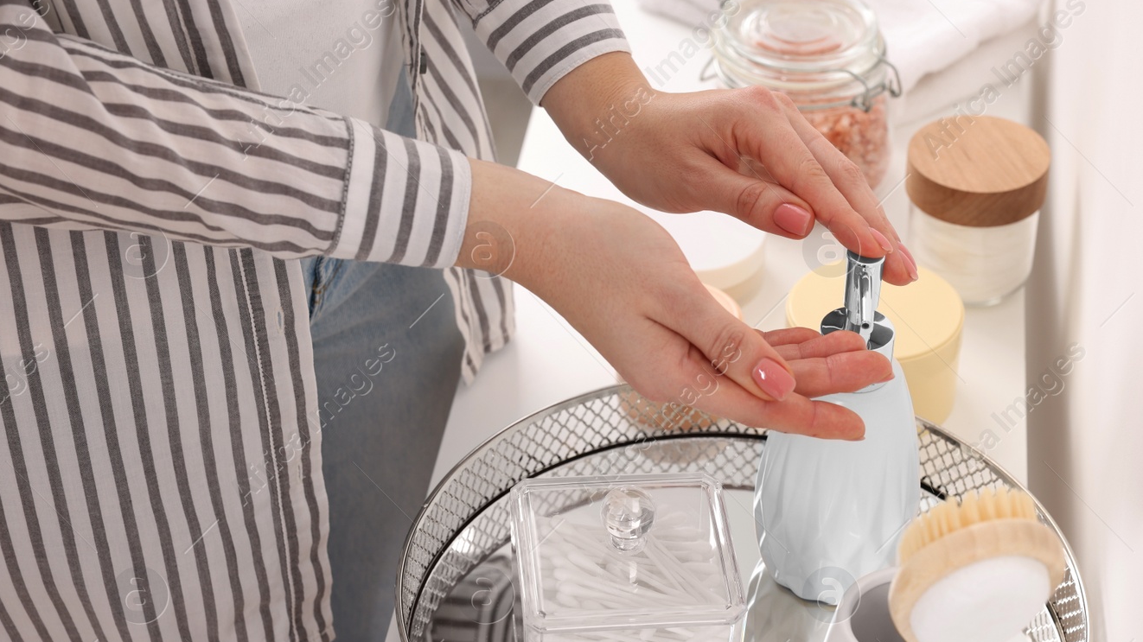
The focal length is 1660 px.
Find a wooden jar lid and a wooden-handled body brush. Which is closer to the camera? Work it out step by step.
Wooden jar lid: pixel (977, 171), depth ≈ 100.4 cm
Wooden-handled body brush: pixel (972, 576), depth ≈ 61.8 cm
Compare the depths: 61.8 < 100.4
Closer to the camera: wooden-handled body brush
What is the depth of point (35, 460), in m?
0.790
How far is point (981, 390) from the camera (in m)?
0.988
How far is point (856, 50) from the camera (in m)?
1.100
